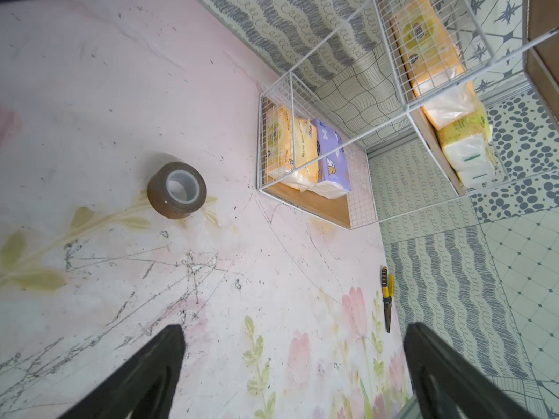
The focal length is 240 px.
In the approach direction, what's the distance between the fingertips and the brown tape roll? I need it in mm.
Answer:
183
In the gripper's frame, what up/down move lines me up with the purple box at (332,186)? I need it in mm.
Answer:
94 down
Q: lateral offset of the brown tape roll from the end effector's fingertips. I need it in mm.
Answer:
133 to the left
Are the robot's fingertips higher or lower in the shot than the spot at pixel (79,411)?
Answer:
higher
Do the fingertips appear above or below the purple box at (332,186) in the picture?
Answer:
below
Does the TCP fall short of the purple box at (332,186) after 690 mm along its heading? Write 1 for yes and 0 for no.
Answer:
0
